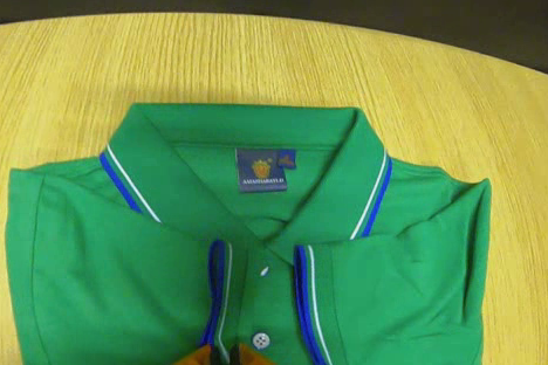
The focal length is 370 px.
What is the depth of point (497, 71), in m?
0.295
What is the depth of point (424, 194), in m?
0.220
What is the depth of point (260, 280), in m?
0.192
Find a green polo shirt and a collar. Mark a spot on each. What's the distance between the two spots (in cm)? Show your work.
Green polo shirt: pixel (321, 268), depth ≈ 19.2 cm
Collar: pixel (180, 204), depth ≈ 20.0 cm
Difference in the image plane ≈ 8.4 cm
Depth difference = 20.0 − 19.2 = 0.8 cm
Total distance = √(difference in the image plane² + depth difference²) = √(8.4² + 0.8²) = 8.4 cm
